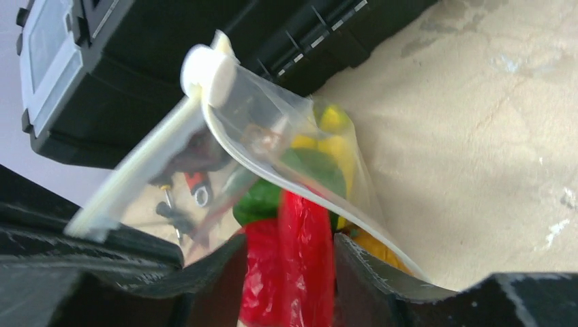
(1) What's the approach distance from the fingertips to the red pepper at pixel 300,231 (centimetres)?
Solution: 1.5 centimetres
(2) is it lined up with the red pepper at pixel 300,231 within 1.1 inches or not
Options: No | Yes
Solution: Yes
